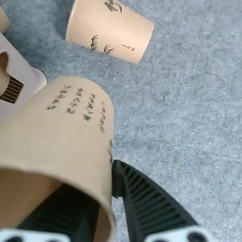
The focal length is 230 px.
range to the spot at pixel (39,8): 30cm
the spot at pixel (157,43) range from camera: 31cm
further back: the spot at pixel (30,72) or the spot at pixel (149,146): The spot at pixel (149,146)
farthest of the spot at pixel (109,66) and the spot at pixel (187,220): The spot at pixel (109,66)
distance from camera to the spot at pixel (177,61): 31cm
